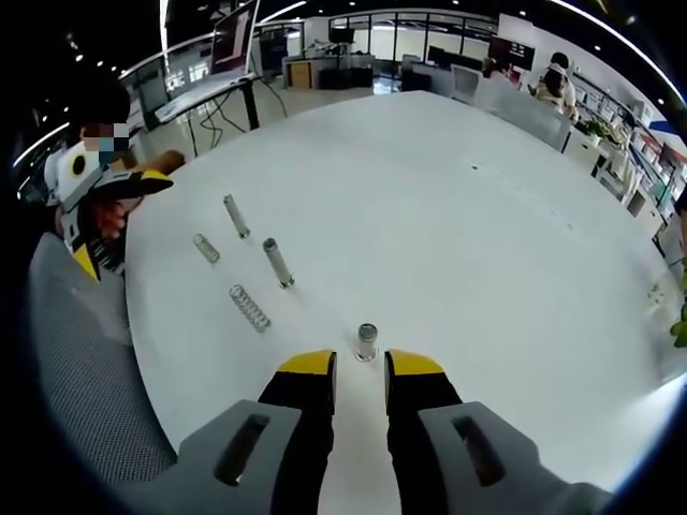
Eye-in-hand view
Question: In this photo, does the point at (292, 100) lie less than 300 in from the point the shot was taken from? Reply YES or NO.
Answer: YES.

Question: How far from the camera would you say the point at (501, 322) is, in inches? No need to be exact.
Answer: 7 in.

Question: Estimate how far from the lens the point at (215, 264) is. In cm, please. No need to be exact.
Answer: 23 cm.

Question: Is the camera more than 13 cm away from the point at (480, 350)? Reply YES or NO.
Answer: YES.

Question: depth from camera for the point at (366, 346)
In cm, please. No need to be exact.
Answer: 15 cm.

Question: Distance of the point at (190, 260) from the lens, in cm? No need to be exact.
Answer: 23 cm.

